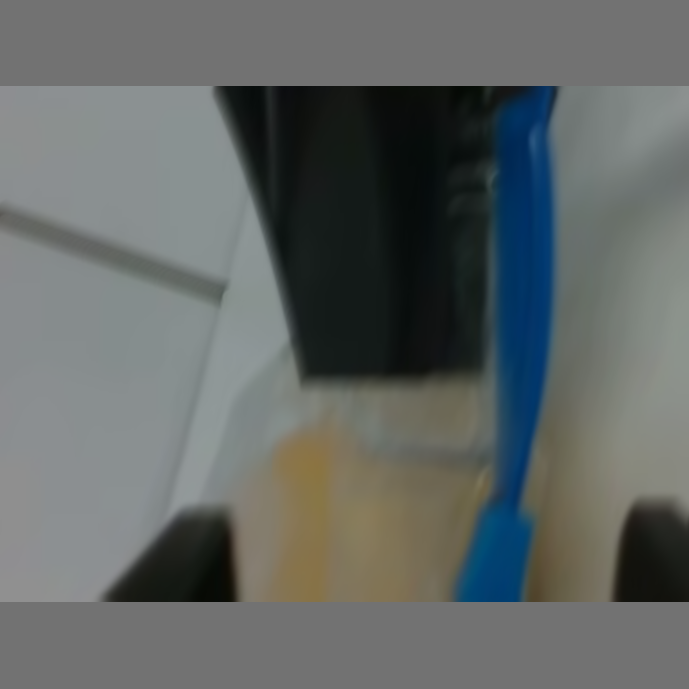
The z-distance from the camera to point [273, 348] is eighteen inches.
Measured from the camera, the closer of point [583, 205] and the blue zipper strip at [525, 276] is the blue zipper strip at [525, 276].
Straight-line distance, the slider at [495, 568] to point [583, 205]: nine inches.
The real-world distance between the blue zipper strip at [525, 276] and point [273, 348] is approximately fourteen inches.
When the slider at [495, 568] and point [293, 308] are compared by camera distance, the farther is point [293, 308].
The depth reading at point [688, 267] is eleven inches.
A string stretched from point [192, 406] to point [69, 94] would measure six inches.
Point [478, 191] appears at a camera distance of five inches.
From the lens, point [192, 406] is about twenty-one inches away.
